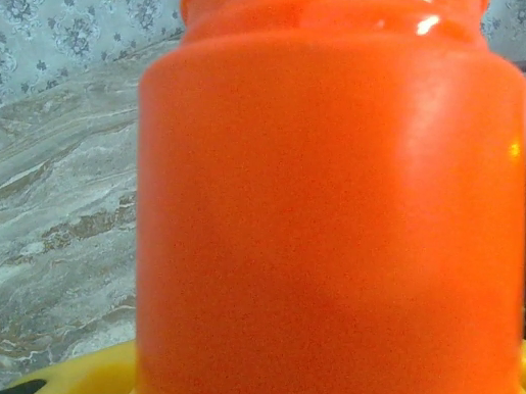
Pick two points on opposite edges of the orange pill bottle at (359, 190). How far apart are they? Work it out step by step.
Physical span: about 5.3 cm
Opposite edges: (138, 190), (525, 190)
Span in pixels = 525 - 138 = 387 px
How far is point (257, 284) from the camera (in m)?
0.045
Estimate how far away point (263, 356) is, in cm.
4.5
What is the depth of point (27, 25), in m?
0.459
